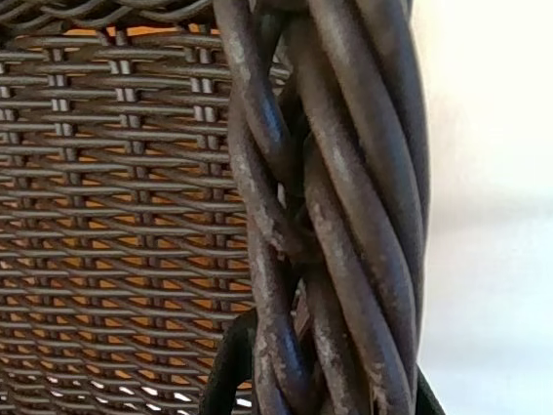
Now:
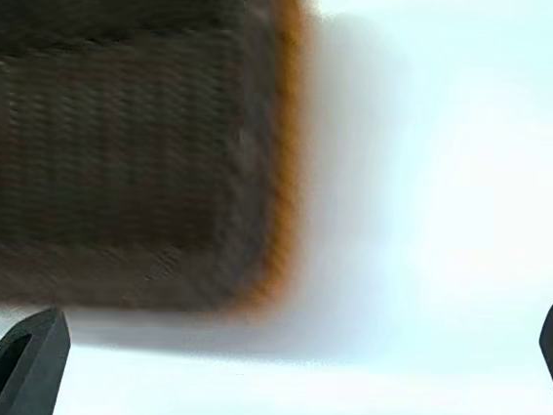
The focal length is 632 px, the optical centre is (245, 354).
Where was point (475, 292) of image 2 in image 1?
out of view
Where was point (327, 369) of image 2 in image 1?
[487, 380]
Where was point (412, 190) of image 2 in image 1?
out of view
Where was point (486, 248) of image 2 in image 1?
out of view
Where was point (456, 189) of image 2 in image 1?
out of view
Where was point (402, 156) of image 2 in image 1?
out of view
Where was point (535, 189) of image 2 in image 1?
out of view
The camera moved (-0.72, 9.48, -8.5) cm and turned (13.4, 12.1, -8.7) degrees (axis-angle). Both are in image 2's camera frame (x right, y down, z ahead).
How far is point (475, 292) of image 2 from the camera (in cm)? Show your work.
Match in image 1: out of view, so can't triangulate
Estimated depth ≈ 38.2 cm
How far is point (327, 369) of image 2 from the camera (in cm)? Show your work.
Match in image 1: (487, 380)
Lens distortion: small
Corrected for the turn = (487, 380) rotated by (-13.4, -12.1, 8.7) degrees = (333, 553)
Shift in y = 553 - 369 = 184 px
Pixels from centre = 553 - 354 = 199 px
Depth = (focal length × move down - pixels from centre × move ahead) / shift = (632 × 9.48 - 199 × (-8.5)) / 184 = (5991.36 - (-1691.5)) / 184 = 7682.86 / 184 = 41.8 cm
